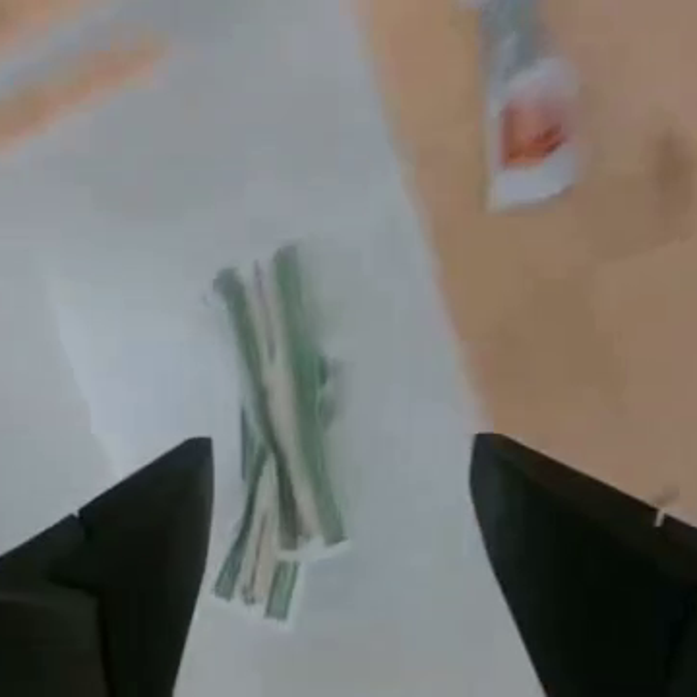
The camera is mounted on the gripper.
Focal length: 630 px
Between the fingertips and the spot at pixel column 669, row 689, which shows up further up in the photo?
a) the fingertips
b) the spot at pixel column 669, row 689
a) the fingertips
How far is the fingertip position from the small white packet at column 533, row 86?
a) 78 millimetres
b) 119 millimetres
b) 119 millimetres
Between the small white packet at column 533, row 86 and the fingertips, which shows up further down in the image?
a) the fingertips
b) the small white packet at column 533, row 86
a) the fingertips
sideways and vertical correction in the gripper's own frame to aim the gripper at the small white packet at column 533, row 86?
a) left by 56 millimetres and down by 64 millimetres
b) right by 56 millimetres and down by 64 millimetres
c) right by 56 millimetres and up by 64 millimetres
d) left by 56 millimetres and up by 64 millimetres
c) right by 56 millimetres and up by 64 millimetres
